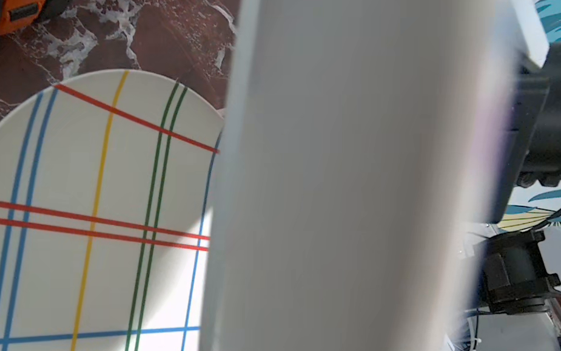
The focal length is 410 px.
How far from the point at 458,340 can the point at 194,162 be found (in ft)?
1.677

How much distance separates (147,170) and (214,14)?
11.51 inches

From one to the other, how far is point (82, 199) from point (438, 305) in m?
0.204

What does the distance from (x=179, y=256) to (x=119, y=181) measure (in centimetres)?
7.2

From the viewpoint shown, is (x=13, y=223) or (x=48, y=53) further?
(x=48, y=53)

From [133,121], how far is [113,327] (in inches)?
4.79

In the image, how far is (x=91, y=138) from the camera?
0.221 metres

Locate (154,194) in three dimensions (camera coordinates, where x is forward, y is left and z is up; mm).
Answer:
(262, 84, -12)

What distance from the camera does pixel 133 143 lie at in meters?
0.247

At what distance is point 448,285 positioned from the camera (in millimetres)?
68

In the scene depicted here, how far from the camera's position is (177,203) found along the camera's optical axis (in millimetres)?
279

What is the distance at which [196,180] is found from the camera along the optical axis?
0.294 meters

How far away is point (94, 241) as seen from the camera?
0.734 feet

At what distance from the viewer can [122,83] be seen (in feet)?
0.768

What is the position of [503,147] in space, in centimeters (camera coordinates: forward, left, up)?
(19.2, -8.9, 0.9)

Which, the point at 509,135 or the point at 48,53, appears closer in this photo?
the point at 509,135

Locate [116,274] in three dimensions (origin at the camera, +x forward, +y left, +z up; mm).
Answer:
(236, 103, -58)

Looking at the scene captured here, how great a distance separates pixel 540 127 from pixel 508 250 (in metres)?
0.369

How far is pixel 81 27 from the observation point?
351mm

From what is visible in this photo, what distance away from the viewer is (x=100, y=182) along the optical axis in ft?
0.747
